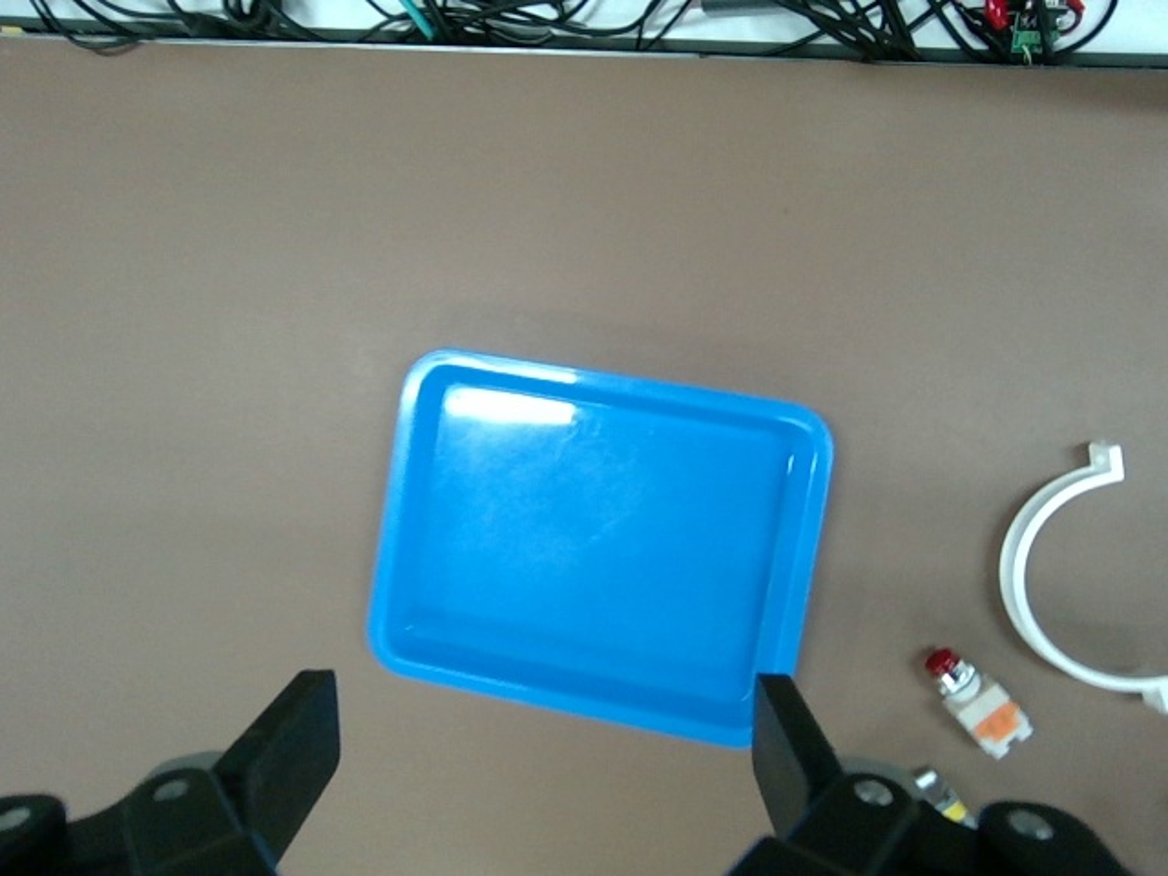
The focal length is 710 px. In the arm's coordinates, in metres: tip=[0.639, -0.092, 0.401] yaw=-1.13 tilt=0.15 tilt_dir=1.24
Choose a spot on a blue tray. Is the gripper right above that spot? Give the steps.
Blue tray: at (603, 537)
Going straight down, the gripper lands at: (633, 531)
Gap right in the image ≈ -0.024 m
Gap up in the image ≈ -0.005 m
Image right, in the arm's axes = (cos(yaw), sin(yaw)) = (cos(-1.13), sin(-1.13)) = (0.427, -0.904)
Image up, in the arm's axes = (-sin(yaw), cos(yaw)) = (0.904, 0.427)
Move = gap right · image right + gap up · image up = -0.024 · (0.427, -0.904) + (-0.005) · (0.904, 0.427) = (-0.015, 0.020) m
Goal = tip + move = (0.639, -0.092) + (-0.015, 0.020) = (0.624, -0.072) m
Distance to move = √((-0.015)² + 0.020²) = 0.025 m
Lined up (within 0.02 m)? 0.025 ≥ 0.02, so no
